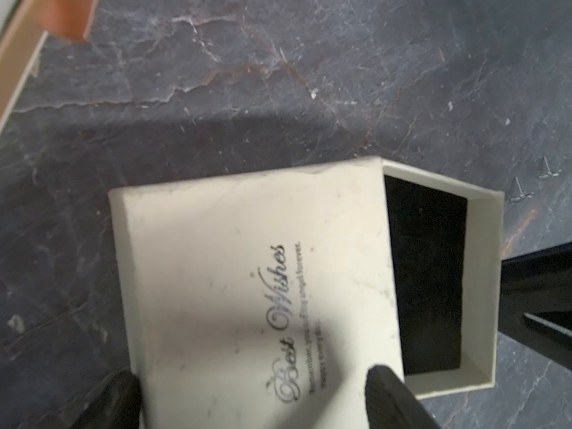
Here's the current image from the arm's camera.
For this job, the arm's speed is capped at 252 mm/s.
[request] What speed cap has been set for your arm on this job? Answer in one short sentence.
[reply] My arm's speed is capped at 252 mm/s.
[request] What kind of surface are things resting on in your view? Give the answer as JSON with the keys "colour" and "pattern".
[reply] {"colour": "dark grey", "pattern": "marble-like veins"}
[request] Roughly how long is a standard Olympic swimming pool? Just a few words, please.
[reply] 50 metres long
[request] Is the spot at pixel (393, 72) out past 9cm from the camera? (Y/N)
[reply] Y
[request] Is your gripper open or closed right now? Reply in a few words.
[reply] It looks open.
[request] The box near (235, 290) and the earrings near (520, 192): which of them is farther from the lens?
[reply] Probably the earrings.
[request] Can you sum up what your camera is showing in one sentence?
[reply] A white gift box with silvery lettering sits partly open, showing its dark lining, with black gripper parts at the edges of the view and a few tiny shiny items nearby.
